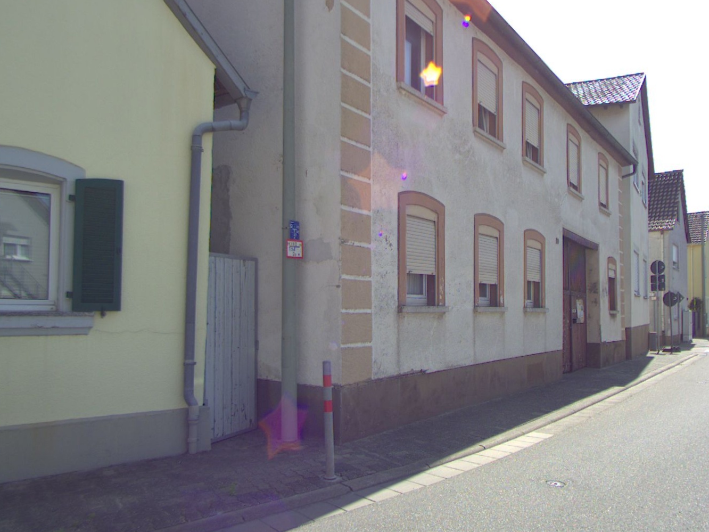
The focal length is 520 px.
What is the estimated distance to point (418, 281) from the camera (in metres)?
7.44

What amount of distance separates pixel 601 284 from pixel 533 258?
5384mm

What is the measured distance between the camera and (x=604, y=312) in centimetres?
1490

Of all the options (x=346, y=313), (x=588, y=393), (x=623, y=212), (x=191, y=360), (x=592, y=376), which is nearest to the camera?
(x=191, y=360)

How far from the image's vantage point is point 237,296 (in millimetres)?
6133

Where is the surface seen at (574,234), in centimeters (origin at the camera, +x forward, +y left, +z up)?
(1278, -533, 75)

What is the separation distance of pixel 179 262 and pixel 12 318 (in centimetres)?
154

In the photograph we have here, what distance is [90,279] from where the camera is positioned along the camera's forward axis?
480 centimetres

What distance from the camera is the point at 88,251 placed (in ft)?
16.0

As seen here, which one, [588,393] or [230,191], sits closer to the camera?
[230,191]

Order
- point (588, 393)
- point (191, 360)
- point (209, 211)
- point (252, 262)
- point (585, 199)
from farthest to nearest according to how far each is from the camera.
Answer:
point (585, 199) > point (588, 393) > point (209, 211) > point (252, 262) > point (191, 360)

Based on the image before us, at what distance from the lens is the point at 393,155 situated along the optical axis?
22.0ft

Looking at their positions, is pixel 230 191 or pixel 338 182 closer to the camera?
pixel 338 182

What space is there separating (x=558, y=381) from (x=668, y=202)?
78.6ft

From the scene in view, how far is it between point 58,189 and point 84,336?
130cm

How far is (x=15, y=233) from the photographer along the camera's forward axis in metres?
4.80

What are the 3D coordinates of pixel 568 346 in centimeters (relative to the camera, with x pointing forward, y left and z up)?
(1299, -534, -194)

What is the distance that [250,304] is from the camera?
20.6 feet

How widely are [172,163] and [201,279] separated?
46.4 inches

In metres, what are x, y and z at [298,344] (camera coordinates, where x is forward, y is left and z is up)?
(5.98, 0.64, -0.87)

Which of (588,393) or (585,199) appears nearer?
(588,393)

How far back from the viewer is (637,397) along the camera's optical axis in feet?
27.9

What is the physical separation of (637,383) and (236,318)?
8142 millimetres
